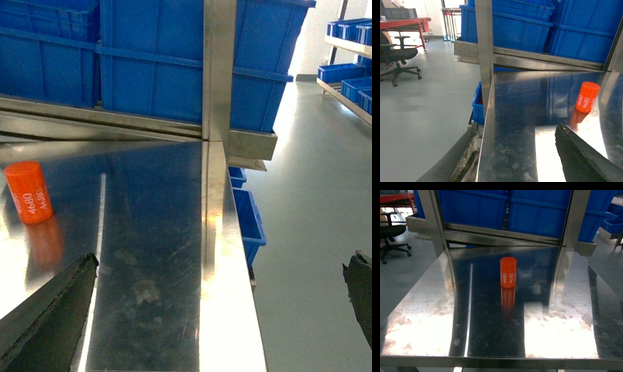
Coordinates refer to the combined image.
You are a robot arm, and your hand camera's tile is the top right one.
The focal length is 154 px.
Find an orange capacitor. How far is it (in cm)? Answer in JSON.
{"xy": [587, 97], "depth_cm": 43.6}
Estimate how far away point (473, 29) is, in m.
0.755
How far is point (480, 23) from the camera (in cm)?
63.2
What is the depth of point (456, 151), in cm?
7.4
